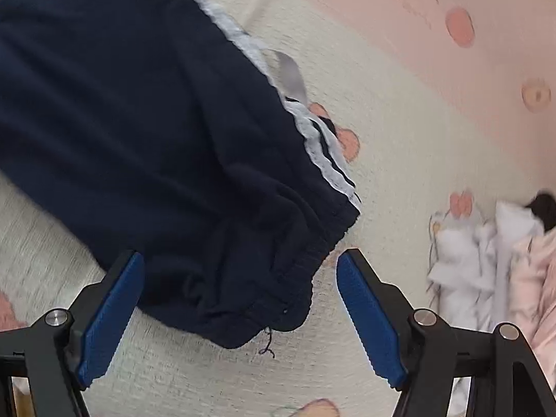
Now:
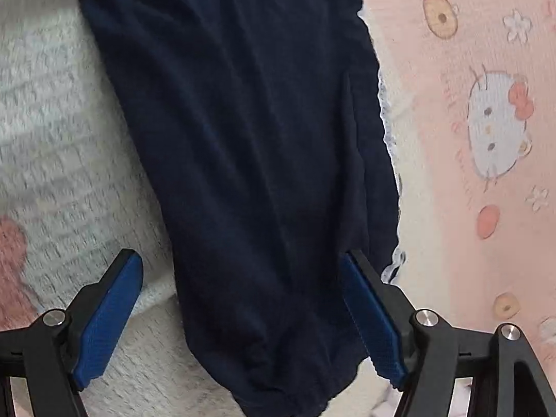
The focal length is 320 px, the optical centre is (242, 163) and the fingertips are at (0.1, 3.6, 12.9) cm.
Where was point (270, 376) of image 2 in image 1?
[213, 303]
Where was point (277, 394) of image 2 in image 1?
[229, 315]
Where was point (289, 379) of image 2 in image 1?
[231, 299]
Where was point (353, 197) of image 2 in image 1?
[212, 115]
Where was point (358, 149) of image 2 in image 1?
[205, 65]
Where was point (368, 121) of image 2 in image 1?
[204, 33]
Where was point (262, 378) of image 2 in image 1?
[207, 307]
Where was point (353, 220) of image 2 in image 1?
[230, 131]
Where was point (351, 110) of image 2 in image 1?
[181, 39]
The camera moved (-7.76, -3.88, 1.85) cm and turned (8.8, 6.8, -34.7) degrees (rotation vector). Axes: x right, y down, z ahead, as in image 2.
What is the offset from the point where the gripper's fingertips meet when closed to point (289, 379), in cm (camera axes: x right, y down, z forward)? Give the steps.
Same point in image 1: (231, 299)
Lens distortion: too large to triangulate
Depth by eye ≈ 12.5 cm
Right of the camera ≈ 2.2 cm
Down from the camera ≈ 10.2 cm
Offset = (right, down, depth) - fingertips = (2.2, 10.2, 12.5) - (0.1, 3.6, 12.9) = (2.1, 6.6, -0.4) cm
Between the fingers? no
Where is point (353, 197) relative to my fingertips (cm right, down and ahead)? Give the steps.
Same point in image 1: (212, 115)
Lens distortion: small
Without the rotation = (212, 115) rotated by (-8.8, -6.8, 34.7) degrees = (195, 142)
Disparity in x = 195 - 353 = -158 px
Pixels from centre = 195 - 242 = -47 px
Depth = (focal length * move right - pixels from centre * move ahead) / disparity = (320 * (-7.76) - (-47) * 1.85) / (-158) = (-2483.2 - (-86.95)) / (-158) = -2396.25 / (-158) = 15.2 cm
Right of the camera ≈ 5.4 cm
Down from the camera ≈ 1.7 cm
Offset = (right, down, depth) - fingertips = (5.4, 1.7, 15.2) - (0.1, 3.6, 12.9) = (5.3, -1.9, 2.3) cm
Between the fingers? no
